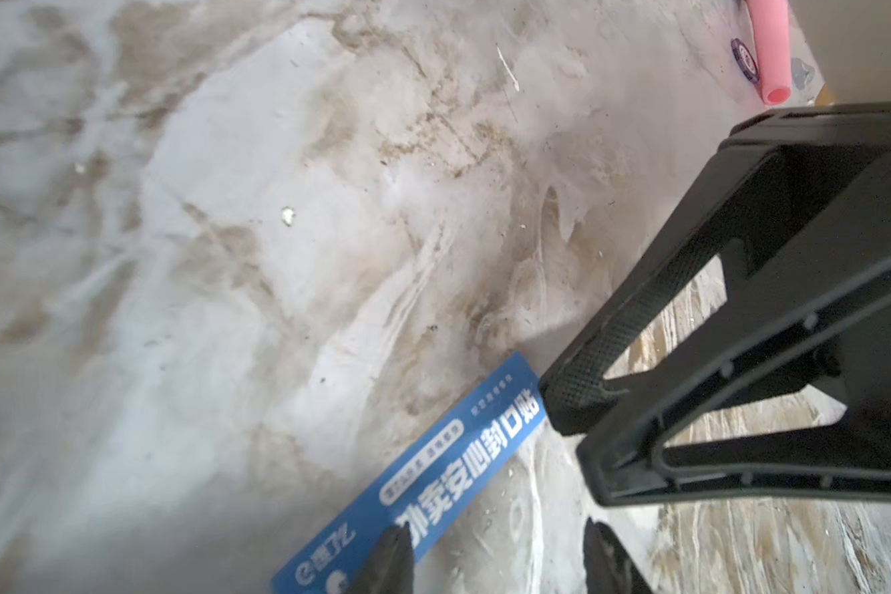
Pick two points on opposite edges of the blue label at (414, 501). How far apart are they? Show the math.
Physical span ≈ 2.0 cm
Endpoints: (385, 470), (444, 532)
Apparent span = √((444 - 385)² + (532 - 470)²) = 86 px
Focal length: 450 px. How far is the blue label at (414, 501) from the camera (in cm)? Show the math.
Depth = focal length · physical span / apparent span = 450 · 2.0 / 86 = 10.5 cm
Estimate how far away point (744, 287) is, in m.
0.08
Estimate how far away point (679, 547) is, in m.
0.15
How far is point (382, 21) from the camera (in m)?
0.14
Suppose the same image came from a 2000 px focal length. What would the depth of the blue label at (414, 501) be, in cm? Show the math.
Depth = focal length · physical span / apparent span = 2000 · 2.0 / 86 = 46.5 cm
